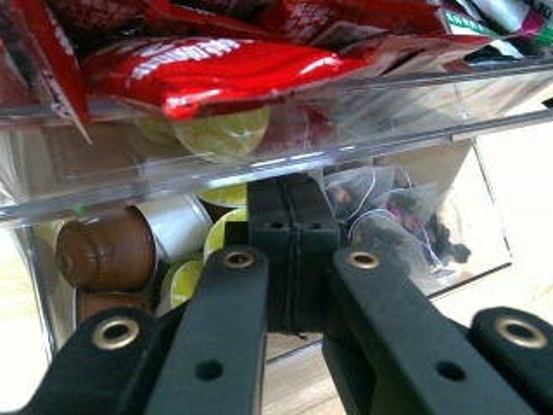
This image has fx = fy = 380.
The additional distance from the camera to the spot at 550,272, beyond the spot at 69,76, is 29.6 centimeters.
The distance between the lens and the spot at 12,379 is 20.5 centimeters.
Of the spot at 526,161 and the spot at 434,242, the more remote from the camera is the spot at 526,161.
